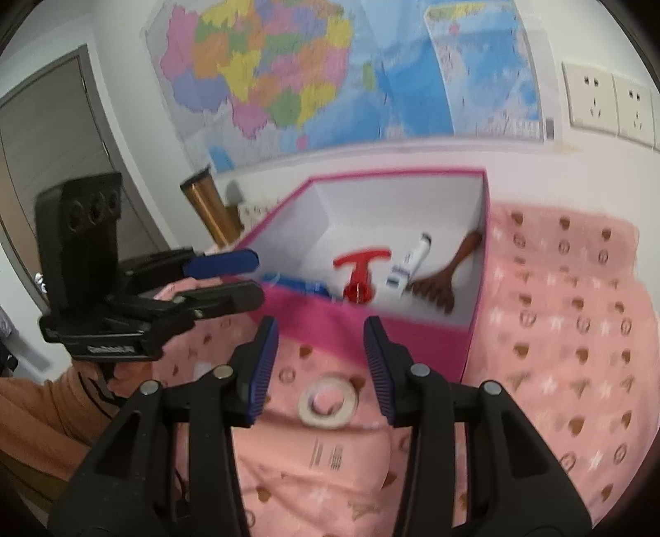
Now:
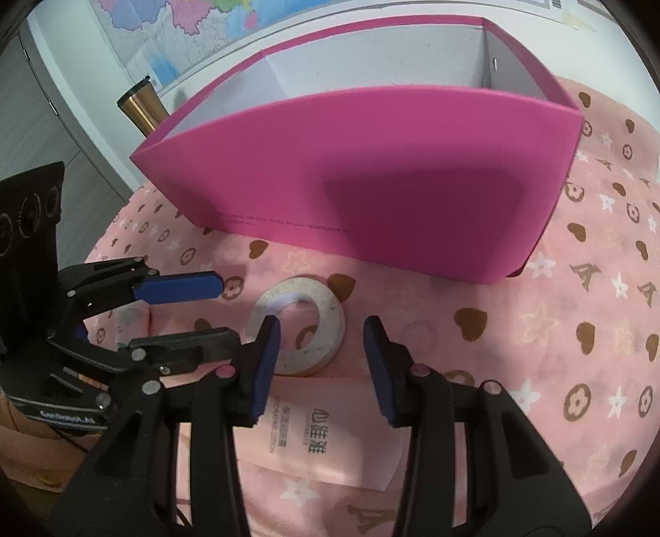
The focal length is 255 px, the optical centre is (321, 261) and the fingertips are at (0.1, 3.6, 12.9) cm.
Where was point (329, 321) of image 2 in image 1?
[349, 402]
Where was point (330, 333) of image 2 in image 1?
[349, 408]
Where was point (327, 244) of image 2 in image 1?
[351, 356]
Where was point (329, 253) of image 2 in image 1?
[352, 360]
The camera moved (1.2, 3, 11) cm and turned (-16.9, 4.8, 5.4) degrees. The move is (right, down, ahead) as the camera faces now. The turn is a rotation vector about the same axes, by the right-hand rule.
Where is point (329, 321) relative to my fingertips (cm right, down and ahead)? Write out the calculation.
Same point in image 1: (349, 402)
Lens distortion: too large to triangulate
Estimated depth ≈ 13.2 cm
Right of the camera = (x − centre x) × depth ÷ focal length = (329 − 321) × 13.2 ÷ 255 = 0.4 cm
Down from the camera = (y − centre y) × depth ÷ focal length = (321 − 261) × 13.2 ÷ 255 = 3.1 cm
From the fingertips = (right, down, depth) − fingertips = (0.4, 3.1, 13.2) − (0.1, 3.6, 12.9) = (0.3, -0.5, 0.3) cm
Is that point where the fingertips would close? yes
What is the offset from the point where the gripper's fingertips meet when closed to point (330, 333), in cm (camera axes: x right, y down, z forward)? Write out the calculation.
Same point in image 1: (349, 408)
Lens distortion: too large to triangulate
Estimated depth ≈ 12.8 cm
Right of the camera = (x − centre x) × depth ÷ focal length = (330 − 321) × 12.8 ÷ 255 = 0.5 cm
Down from the camera = (y − centre y) × depth ÷ focal length = (333 − 261) × 12.8 ÷ 255 = 3.6 cm
From the fingertips = (right, down, depth) − fingertips = (0.5, 3.6, 12.8) − (0.1, 3.6, 12.9) = (0.4, 0.0, -0.1) cm
Is that point where the fingertips would close? yes
